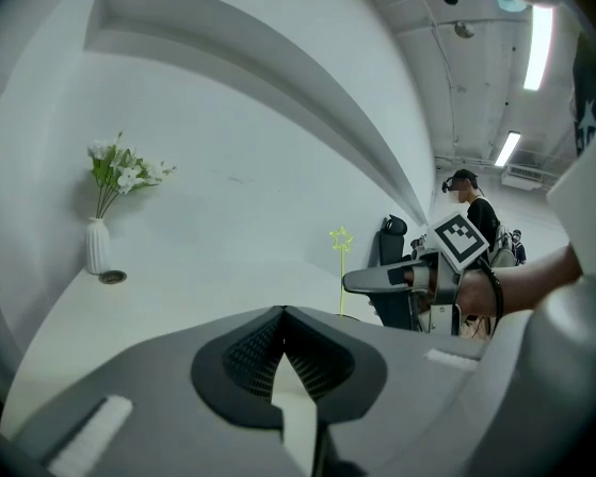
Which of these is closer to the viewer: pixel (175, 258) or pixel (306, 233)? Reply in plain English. Going with pixel (175, 258).
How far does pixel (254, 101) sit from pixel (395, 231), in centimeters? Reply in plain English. Roughly 145.6 cm in a straight line.
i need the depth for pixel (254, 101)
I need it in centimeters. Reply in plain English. Close to 41.6 cm.
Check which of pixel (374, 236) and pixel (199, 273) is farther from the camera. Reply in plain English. Pixel (374, 236), it's more distant.
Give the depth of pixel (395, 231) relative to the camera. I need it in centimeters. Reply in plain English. I'd say 137.1 cm.
